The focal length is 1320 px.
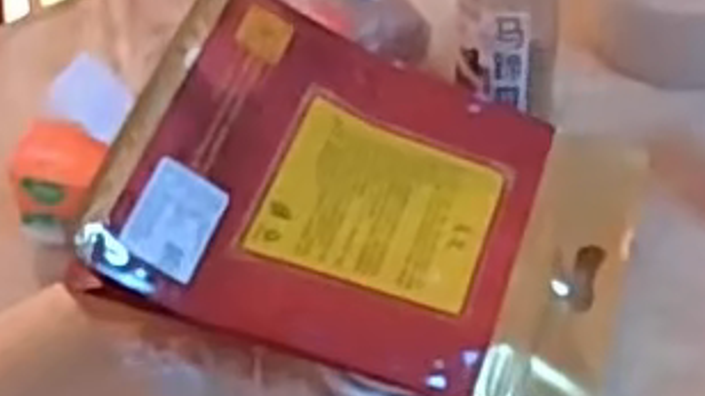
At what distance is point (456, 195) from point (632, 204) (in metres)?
0.128

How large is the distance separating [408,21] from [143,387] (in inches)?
14.71

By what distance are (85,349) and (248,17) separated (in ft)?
0.825

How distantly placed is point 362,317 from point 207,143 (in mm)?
153

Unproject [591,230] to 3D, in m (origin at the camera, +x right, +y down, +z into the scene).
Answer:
(0.161, 0.021, 0.886)

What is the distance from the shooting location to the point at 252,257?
82.6cm

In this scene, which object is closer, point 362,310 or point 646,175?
point 362,310

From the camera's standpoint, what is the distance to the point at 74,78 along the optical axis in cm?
86.8

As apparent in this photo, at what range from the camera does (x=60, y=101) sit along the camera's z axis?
0.866 meters

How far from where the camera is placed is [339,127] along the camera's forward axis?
0.902 metres

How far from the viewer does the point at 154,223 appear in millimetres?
817

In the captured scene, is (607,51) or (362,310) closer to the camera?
(362,310)

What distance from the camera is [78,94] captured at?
86.6 centimetres

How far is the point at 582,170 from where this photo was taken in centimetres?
91.6

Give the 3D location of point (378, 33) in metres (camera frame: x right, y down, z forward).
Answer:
(0.020, -0.128, 1.021)

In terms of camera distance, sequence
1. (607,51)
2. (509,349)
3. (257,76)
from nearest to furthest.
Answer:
(509,349) → (257,76) → (607,51)

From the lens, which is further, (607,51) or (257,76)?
(607,51)

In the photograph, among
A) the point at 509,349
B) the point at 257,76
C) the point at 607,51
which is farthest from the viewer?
the point at 607,51

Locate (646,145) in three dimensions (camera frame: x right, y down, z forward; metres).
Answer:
(0.212, -0.038, 0.947)

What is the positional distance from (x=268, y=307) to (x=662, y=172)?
309mm

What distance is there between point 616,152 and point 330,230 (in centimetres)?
22.4

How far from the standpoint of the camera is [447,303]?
0.827 meters

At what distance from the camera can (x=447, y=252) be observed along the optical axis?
853 millimetres
